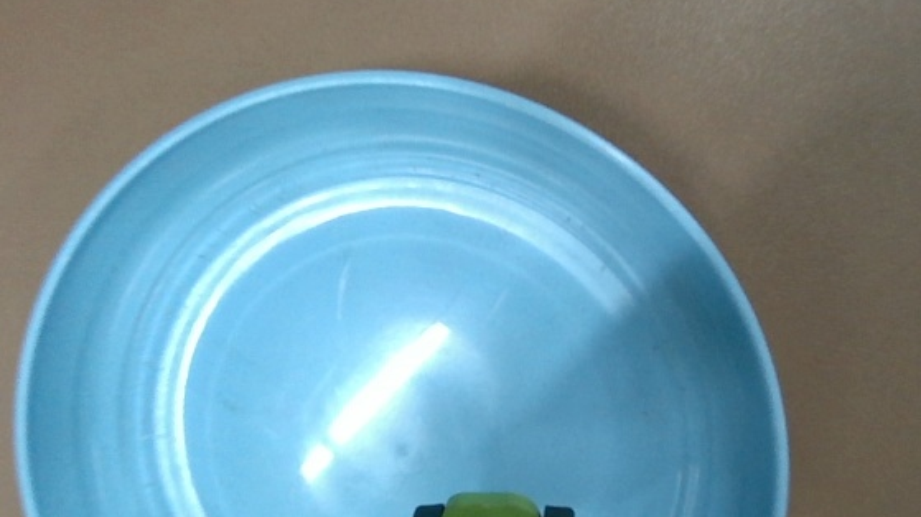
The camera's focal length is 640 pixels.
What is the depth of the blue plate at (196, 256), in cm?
16.2
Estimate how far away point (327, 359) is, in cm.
18.0
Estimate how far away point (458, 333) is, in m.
0.18
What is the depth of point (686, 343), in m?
0.16
